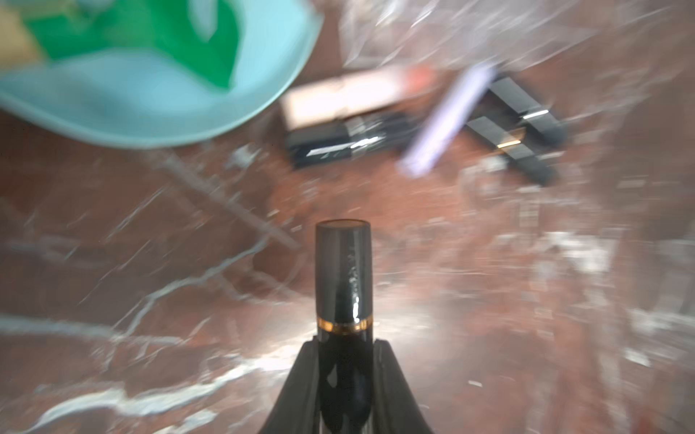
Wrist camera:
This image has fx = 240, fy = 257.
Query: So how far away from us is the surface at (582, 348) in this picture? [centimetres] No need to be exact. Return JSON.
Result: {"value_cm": 21}
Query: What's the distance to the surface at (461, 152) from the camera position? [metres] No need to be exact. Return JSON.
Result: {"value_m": 0.17}
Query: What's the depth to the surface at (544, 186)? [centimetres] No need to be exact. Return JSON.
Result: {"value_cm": 19}
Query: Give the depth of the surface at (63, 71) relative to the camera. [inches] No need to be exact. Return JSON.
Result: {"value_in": 4}
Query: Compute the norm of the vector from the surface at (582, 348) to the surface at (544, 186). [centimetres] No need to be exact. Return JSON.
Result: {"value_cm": 14}
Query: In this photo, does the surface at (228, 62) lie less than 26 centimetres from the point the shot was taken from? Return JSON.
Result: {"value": true}
